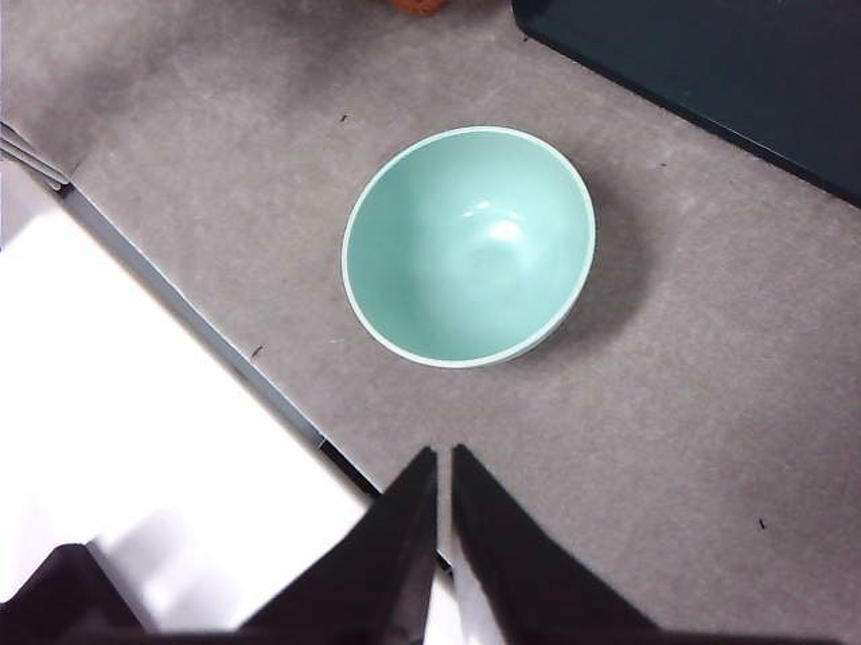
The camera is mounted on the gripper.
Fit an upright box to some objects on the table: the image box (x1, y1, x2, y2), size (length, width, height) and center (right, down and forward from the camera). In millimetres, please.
- mint green bowl: [342, 126, 595, 368], [119, 115, 47], [21, -33, 309] mm

